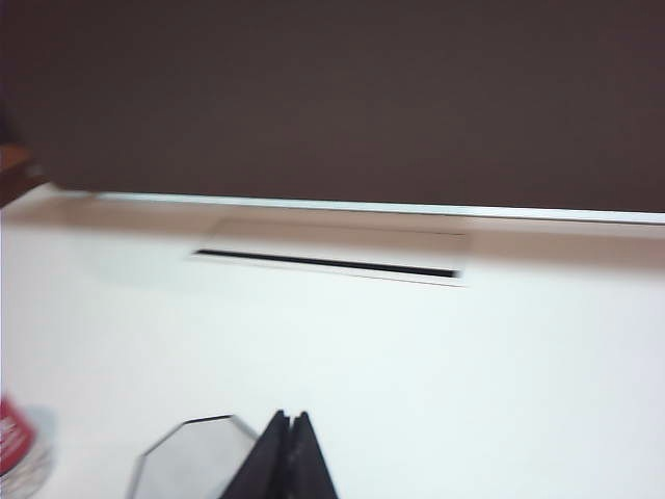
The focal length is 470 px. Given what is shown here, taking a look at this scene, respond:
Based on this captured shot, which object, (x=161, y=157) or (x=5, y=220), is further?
(x=5, y=220)

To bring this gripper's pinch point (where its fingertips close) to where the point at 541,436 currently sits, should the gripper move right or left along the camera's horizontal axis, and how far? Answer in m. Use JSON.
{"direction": "right", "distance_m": 0.168}

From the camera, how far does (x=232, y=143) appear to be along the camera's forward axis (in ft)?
2.263

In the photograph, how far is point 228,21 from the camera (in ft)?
1.870

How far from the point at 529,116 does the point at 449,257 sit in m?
0.183

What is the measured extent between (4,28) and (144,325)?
1.633ft

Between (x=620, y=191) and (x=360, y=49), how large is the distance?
0.346 m

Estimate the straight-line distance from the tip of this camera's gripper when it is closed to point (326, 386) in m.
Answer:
0.360

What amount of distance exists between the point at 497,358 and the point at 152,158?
60.1cm

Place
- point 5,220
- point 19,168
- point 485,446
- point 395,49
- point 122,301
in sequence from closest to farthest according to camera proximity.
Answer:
point 485,446 → point 395,49 → point 122,301 → point 5,220 → point 19,168

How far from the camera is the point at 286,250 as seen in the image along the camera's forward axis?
0.655 meters

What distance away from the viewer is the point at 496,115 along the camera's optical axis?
1.783 feet

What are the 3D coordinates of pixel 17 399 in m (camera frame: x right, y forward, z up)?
(-0.333, 0.490, -0.157)

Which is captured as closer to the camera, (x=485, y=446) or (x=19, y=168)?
(x=485, y=446)

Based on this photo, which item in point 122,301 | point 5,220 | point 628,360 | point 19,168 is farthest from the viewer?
point 19,168

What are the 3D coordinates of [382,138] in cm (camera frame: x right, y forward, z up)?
(5.7, 60.8, 14.1)

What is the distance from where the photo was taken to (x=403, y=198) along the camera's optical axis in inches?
25.91

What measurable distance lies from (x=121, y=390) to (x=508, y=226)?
1.626 ft

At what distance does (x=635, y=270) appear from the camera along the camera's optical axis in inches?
20.24

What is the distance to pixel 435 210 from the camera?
0.668 m

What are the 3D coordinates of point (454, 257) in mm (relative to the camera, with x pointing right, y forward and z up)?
(143, 582, -11)

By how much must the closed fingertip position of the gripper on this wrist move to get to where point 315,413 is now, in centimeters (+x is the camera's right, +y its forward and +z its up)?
(-1.2, 32.5, -11.0)

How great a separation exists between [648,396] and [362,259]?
13.06 inches

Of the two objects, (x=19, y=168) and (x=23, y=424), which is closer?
(x=23, y=424)

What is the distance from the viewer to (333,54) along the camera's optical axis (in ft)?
1.824

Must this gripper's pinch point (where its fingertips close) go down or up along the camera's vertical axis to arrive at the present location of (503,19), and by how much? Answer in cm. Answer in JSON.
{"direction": "up", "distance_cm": 26.8}

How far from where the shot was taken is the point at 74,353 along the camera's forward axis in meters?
0.537
